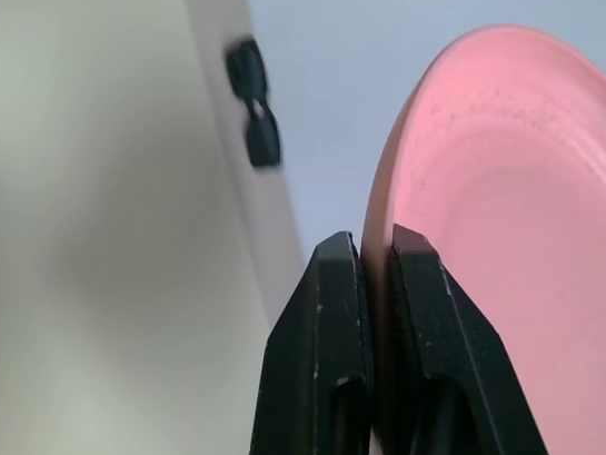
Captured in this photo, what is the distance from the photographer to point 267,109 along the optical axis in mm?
482

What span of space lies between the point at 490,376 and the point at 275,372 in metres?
0.030

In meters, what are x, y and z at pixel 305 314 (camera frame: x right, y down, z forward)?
(0.000, 0.013, 0.068)

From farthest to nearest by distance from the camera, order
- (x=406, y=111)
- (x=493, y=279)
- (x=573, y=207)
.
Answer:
1. (x=573, y=207)
2. (x=493, y=279)
3. (x=406, y=111)

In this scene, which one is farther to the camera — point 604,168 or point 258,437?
point 604,168

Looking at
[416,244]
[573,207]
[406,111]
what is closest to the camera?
[416,244]

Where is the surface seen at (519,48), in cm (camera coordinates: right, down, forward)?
(8.0, -6.7, 15.7)

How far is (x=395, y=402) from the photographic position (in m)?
0.068

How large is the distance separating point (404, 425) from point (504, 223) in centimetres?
11.1

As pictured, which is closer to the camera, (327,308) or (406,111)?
(327,308)

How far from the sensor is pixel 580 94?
176 mm

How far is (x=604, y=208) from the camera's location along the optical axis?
192 millimetres

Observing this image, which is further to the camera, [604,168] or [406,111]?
[604,168]

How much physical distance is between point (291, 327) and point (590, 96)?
0.180 m

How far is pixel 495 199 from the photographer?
15.6 centimetres

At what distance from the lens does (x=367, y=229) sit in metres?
0.086

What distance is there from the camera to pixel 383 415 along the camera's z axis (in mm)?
69

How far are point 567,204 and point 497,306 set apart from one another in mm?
77

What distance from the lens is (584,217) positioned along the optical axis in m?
0.186

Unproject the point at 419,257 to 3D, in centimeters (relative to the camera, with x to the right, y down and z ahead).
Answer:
(2.0, 0.5, 7.6)

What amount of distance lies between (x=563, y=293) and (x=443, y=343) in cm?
12.7

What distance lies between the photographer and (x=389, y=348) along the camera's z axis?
7.1 cm
